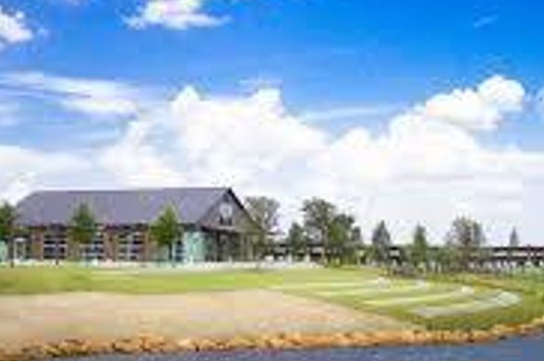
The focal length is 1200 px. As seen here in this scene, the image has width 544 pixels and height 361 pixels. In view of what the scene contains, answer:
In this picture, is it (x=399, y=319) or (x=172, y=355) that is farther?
(x=399, y=319)

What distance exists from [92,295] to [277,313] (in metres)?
9.90

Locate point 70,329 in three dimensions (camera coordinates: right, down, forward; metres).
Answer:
(-9.15, 6.80, 54.94)

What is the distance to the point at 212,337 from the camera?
57.5 m

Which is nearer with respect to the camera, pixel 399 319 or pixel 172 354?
pixel 172 354

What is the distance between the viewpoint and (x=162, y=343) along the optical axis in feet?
180

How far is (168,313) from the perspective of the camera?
61.3m

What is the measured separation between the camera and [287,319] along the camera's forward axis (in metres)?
63.3

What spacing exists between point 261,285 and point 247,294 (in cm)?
758

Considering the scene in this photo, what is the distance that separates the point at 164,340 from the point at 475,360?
14.2m

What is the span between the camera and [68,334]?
54216 mm

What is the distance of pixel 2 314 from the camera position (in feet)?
182

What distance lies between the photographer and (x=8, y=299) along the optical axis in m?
59.2

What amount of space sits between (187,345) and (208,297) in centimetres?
1330

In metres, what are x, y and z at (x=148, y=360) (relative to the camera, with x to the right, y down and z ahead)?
(-5.16, 7.57, 50.57)

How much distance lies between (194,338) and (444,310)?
21630 mm

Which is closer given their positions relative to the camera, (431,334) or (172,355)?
(172,355)

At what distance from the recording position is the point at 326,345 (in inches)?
2312

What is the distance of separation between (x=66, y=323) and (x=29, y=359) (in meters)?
6.47

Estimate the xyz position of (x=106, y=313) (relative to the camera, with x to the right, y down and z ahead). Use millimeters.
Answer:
(-8143, 6539, 59322)

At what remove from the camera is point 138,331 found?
186ft
